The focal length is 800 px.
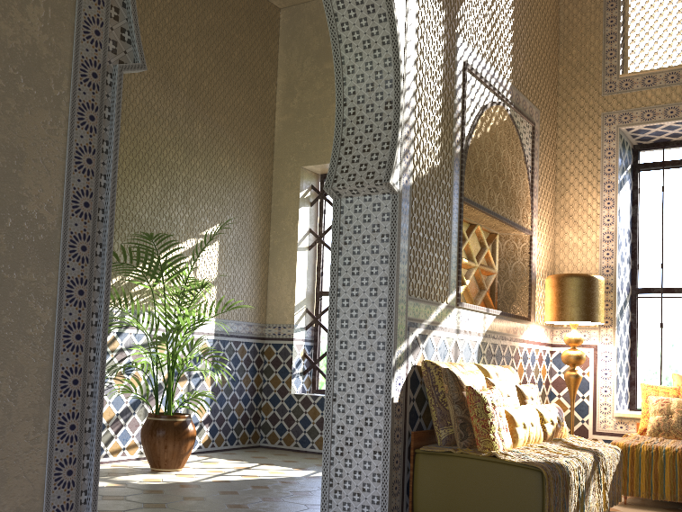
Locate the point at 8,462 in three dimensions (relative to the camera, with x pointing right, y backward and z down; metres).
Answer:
(-1.61, -3.72, 1.00)

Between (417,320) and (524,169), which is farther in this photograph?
(524,169)

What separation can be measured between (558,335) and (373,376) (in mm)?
5050

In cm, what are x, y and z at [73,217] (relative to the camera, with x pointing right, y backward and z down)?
(-141, -414, -20)

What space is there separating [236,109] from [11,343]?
10274 mm

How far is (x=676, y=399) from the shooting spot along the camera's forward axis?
999 cm

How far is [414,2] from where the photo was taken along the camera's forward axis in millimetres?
7848

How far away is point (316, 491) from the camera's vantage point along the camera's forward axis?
927 cm

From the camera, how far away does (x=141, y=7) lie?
11.8m

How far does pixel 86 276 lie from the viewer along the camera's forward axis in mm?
4198

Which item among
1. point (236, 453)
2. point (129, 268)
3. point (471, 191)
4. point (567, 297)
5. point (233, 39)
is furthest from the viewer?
point (233, 39)

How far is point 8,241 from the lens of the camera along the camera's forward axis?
12.5 feet

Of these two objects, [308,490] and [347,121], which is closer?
[347,121]

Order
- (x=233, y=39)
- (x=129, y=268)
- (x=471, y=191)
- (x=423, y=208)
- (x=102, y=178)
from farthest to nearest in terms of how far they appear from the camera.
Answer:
(x=233, y=39), (x=129, y=268), (x=471, y=191), (x=423, y=208), (x=102, y=178)

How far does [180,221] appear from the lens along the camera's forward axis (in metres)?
12.3

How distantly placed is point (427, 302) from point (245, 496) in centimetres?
304

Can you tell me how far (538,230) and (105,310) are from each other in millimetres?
7888

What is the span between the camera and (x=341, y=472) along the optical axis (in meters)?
7.28

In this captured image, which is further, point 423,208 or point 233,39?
point 233,39

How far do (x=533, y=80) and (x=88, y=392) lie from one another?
8.44 meters

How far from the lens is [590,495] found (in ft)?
25.5

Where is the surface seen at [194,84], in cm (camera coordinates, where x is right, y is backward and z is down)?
(-233, -1275, -273)

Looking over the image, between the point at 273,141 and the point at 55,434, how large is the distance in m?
11.0
